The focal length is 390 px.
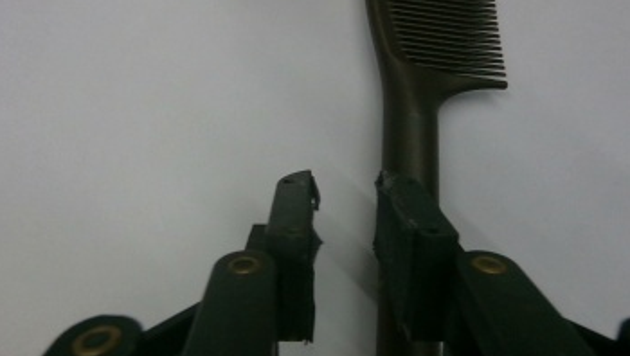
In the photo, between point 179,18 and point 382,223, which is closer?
point 382,223

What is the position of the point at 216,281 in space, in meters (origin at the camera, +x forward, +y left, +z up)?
(0.066, 0.017, -0.018)

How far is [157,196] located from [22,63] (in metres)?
0.07

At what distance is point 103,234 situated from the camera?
132 mm

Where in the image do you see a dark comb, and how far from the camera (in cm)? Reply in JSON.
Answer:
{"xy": [416, 65], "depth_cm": 13.6}

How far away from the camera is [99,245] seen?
13.1 centimetres

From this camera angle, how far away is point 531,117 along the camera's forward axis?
0.472ft

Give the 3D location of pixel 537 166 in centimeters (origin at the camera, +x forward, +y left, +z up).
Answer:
(14.0, -8.0, 0.4)

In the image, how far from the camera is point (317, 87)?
144 millimetres

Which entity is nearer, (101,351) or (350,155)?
(101,351)

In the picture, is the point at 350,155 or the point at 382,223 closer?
the point at 382,223

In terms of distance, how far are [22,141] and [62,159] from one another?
0.02m

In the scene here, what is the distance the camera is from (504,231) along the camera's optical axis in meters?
0.14

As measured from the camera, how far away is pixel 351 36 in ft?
0.49

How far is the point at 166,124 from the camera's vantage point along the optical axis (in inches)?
5.51

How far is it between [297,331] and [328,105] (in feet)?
0.29

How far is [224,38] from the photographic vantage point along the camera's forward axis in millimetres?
147
